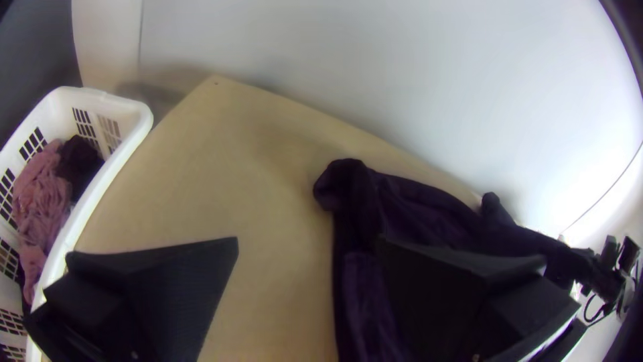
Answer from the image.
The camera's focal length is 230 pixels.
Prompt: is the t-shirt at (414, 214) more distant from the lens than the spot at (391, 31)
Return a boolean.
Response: False

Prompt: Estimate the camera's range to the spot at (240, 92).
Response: Roughly 0.378 m

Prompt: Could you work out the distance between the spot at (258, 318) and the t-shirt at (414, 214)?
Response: Roughly 0.239 m

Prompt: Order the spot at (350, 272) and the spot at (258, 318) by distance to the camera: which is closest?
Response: The spot at (258, 318)

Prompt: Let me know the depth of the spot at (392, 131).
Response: Roughly 0.532 m

